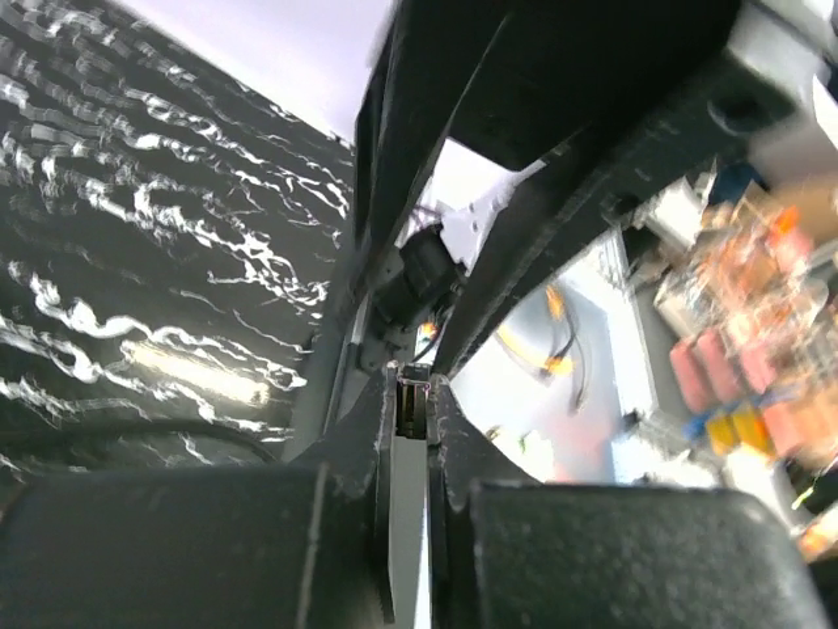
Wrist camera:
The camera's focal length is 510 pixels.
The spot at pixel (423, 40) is forty centimetres above the table.
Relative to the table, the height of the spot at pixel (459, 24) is forty-one centimetres.
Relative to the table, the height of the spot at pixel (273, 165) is zero centimetres.
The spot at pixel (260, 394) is zero centimetres above the table.
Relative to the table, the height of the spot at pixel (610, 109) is forty-one centimetres.
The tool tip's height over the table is thirty-four centimetres.
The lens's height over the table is forty-five centimetres.
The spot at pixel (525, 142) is thirty-nine centimetres above the table.
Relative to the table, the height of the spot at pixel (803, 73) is forty-five centimetres.
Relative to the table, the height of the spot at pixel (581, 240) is thirty-nine centimetres.
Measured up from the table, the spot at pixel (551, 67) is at forty-one centimetres.
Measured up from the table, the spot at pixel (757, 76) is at forty-four centimetres.
